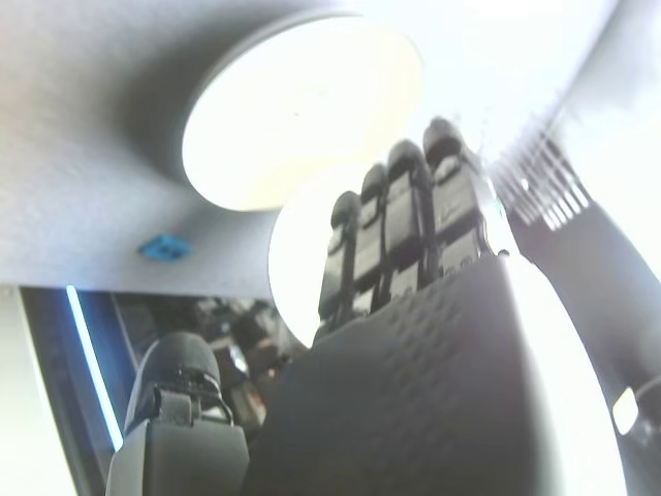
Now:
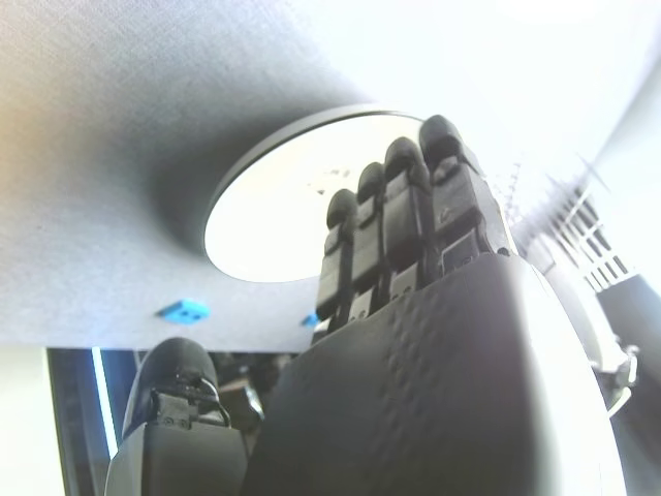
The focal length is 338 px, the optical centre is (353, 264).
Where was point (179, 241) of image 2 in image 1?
[154, 165]
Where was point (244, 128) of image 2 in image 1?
[217, 35]
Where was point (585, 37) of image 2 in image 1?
out of view
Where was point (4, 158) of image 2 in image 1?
out of view
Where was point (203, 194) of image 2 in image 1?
[178, 112]
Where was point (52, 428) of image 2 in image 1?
[38, 376]
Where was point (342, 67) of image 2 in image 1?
out of view
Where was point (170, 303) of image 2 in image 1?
[150, 238]
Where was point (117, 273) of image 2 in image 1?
[94, 201]
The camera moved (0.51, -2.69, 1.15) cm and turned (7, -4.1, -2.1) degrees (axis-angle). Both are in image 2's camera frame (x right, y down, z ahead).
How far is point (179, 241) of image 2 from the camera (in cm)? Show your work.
In image 1: (154, 165)
Lens distortion: small
Without the rotation = (154, 165) rotated by (-7, 4.1, 2.1) degrees = (193, 205)
Parallax in y = 205 - 241 = -36 px
Pixels from centre = 205 - 264 = -59 px
Depth = (focal length * move down - pixels from centre * move ahead) / parallax = (338 * (-2.69) - (-59) * 1.15) / (-36) = (-909.22 - (-67.85)) / (-36) = -841.37 / (-36) = 23.4 cm
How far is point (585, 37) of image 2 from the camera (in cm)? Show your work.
In image 1: out of view, so can't triangulate
Estimated depth: about 25.1 cm
